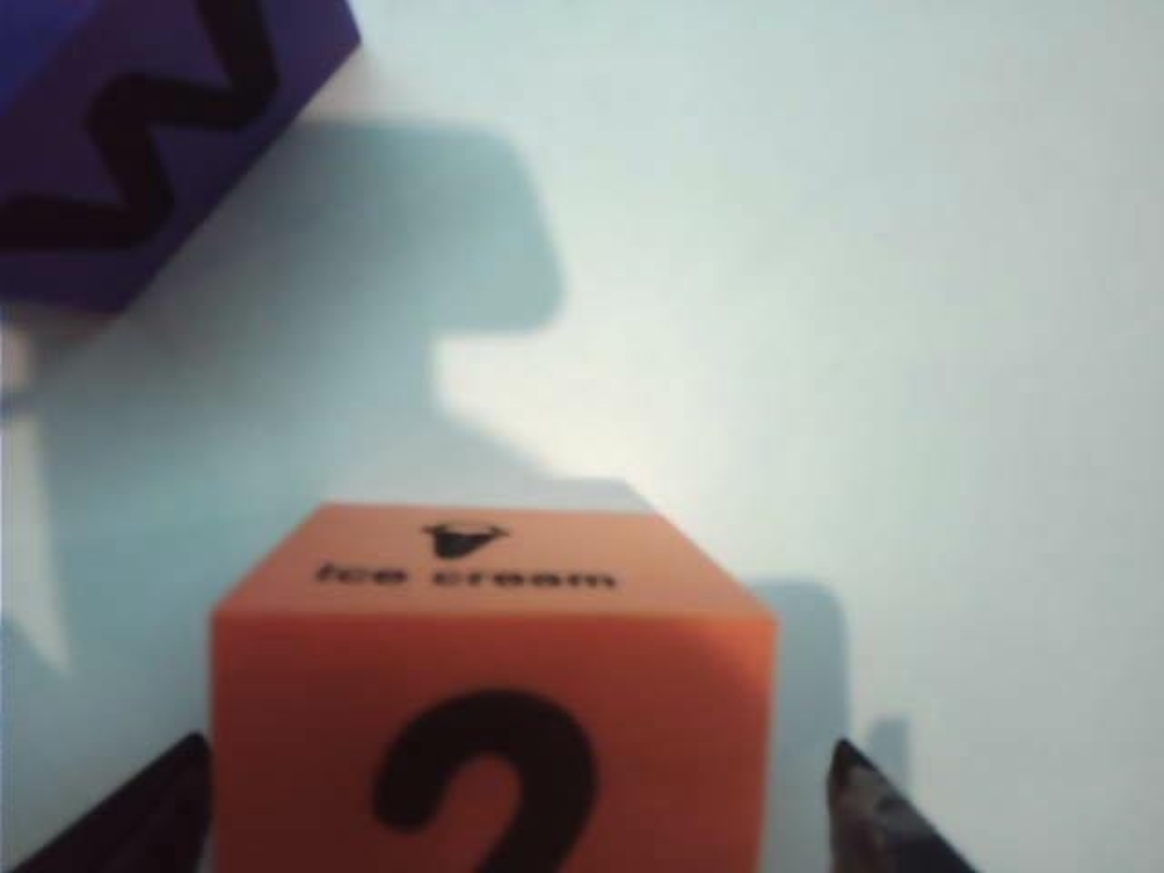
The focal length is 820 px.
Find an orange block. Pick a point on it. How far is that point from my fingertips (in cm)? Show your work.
Where the fingertips would meet: pixel (516, 769), depth ≈ 9.5 cm
Orange block: pixel (459, 690), depth ≈ 7.1 cm
Ahead = object depth - fingertip depth = 7.1 - 9.5 = -2.4 cm
Right of the fingertips ≈ -0.3 cm
Down from the fingertips ≈ -1.6 cm
Total distance = √(ahead² + right² + down²) = √((-2.4)² + (-0.3)² + (-1.6)²) = 2.9 cm
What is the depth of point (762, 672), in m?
0.075
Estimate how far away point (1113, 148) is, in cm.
12.9
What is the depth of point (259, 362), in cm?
11.4
